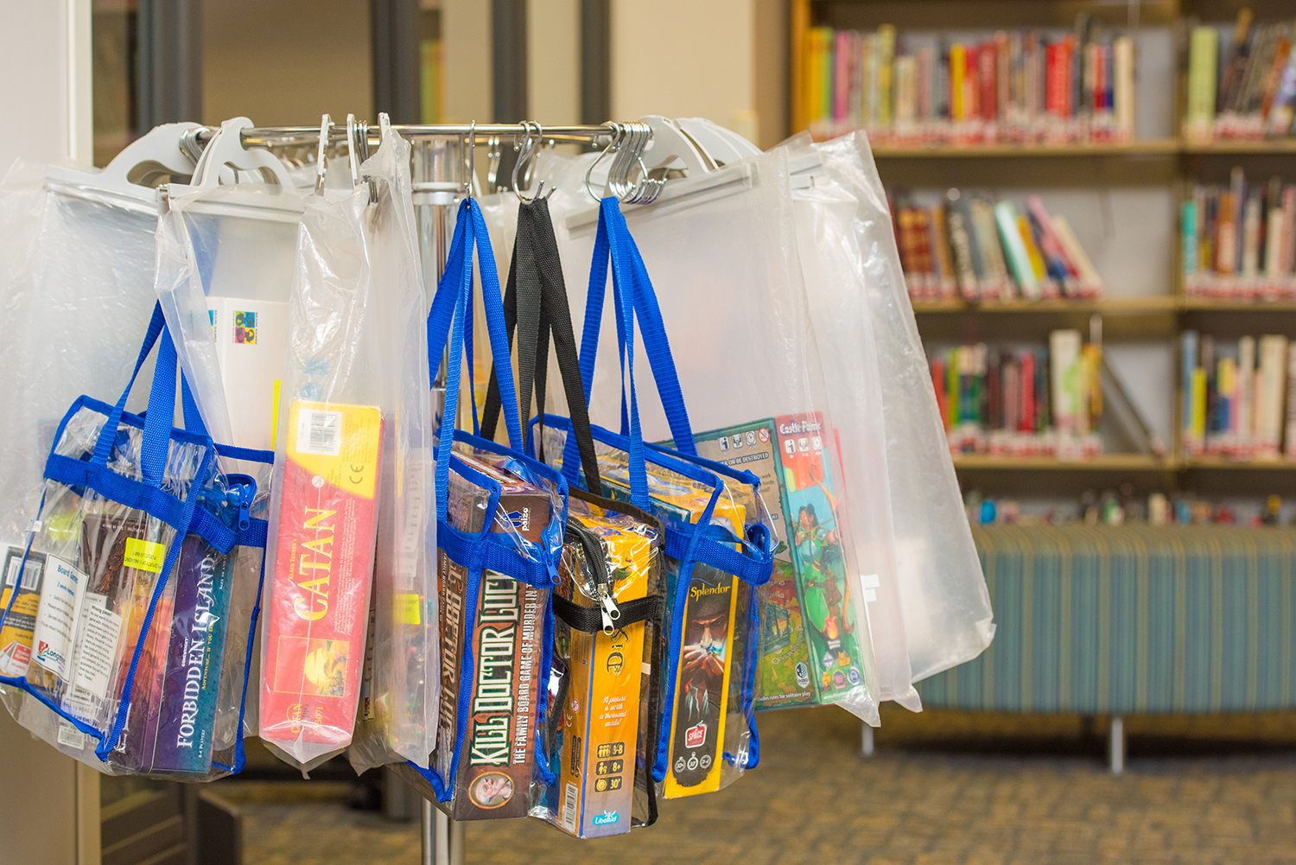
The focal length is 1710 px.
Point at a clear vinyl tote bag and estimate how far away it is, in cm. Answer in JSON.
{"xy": [591, 581], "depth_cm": 142.0}
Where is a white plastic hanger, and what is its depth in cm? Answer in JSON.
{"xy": [131, 171], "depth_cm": 167.0}
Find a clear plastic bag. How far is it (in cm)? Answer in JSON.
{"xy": [399, 488], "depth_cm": 144.4}
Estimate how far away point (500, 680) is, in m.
1.414
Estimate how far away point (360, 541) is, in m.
1.410
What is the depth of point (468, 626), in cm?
140.5
